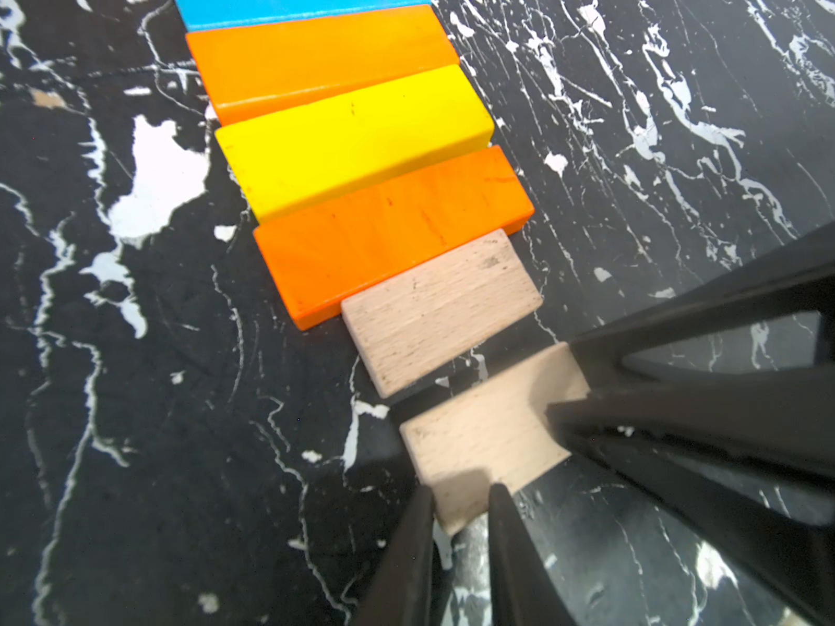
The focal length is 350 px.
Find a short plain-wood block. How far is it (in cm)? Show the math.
Pixel: (416, 320)
Opposite edges: (359, 351), (522, 266)
Span in pixels = √((522 − 359)² + (351 − 266)²) = 184 px
Physical span ≈ 5.5 cm
Distance from the camera = focal length × physical span ÷ span in pixels = 350 × 5.5 ÷ 184 = 10.5 cm
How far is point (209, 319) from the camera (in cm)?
10.4
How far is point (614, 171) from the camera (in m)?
0.16
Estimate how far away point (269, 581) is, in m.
0.09
